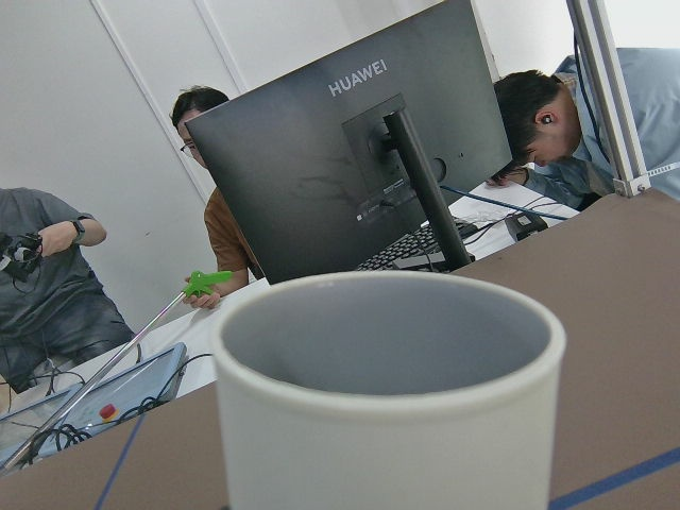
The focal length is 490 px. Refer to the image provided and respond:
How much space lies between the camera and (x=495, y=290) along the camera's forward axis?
13.7 cm

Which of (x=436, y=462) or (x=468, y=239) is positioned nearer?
(x=436, y=462)

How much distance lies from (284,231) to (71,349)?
129.9cm

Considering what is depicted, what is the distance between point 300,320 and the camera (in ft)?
0.495

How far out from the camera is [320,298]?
0.153 m

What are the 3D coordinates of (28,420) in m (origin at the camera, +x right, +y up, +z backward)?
(-0.749, -0.399, -1.171)

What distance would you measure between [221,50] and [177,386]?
1.845m

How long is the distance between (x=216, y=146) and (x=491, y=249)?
0.548 metres

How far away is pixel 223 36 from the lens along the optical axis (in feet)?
7.699

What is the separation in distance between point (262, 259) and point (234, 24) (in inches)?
77.55

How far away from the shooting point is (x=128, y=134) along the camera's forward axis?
96.08 inches

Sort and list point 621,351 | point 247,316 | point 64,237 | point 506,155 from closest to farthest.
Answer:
1. point 247,316
2. point 621,351
3. point 506,155
4. point 64,237

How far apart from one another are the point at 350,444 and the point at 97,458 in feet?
2.431

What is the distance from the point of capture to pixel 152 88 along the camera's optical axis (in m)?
2.386

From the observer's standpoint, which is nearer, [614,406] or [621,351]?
[614,406]

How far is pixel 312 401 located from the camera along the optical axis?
0.090m

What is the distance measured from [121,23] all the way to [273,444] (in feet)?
8.704

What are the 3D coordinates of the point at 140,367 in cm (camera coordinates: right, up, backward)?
(-47.0, -26.7, -115.2)

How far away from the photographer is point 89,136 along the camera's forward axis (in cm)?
242.3

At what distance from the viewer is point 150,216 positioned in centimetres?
257.4

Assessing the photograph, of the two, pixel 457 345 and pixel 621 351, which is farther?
pixel 621 351

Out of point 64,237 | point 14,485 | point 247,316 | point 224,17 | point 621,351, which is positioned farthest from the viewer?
point 224,17

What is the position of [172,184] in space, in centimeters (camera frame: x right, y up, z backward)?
(-87.1, 35.7, -253.8)
